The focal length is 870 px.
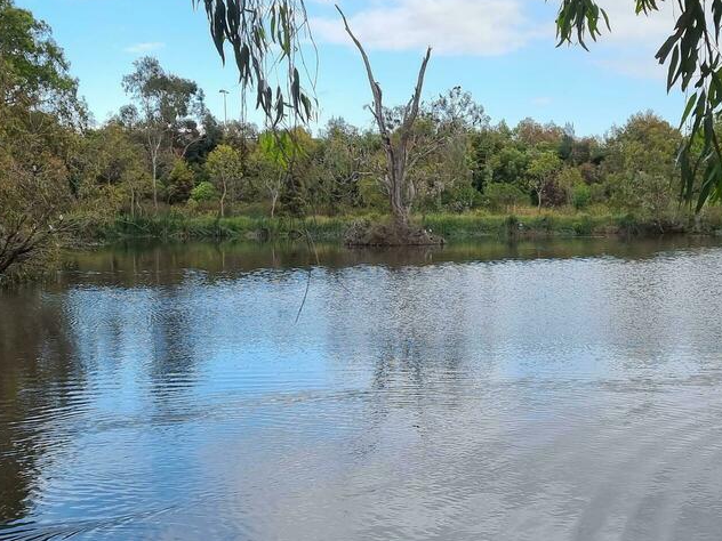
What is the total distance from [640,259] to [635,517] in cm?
2311

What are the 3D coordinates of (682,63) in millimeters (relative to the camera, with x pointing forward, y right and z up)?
(2344, 887, 571)

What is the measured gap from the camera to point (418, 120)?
47.9 m

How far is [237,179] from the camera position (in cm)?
4649

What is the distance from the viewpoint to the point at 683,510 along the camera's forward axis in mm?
6012

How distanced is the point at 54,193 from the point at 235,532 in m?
18.2

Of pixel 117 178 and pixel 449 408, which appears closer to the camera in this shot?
pixel 449 408

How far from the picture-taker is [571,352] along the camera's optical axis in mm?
12130

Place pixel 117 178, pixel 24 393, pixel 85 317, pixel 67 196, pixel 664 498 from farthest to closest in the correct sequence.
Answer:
pixel 117 178, pixel 67 196, pixel 85 317, pixel 24 393, pixel 664 498

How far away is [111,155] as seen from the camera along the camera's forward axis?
3741 centimetres

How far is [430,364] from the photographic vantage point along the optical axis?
38.9ft

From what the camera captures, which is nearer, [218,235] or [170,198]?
[218,235]

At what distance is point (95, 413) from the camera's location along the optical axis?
32.0 feet

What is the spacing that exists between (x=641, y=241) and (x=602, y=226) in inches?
244

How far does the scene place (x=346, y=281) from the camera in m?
23.1

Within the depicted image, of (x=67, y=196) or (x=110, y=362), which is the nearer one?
(x=110, y=362)

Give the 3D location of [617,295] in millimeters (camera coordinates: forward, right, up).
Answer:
(18335, 5535, -534)

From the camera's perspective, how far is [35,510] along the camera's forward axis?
6.69 metres

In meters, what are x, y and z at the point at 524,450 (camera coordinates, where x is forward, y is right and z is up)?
(7.69, 1.48, -1.62)

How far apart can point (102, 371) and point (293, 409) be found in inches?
145

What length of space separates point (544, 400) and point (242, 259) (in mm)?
23265

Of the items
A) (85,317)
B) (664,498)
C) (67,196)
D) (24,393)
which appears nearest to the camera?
(664,498)

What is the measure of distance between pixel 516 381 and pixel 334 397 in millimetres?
2258
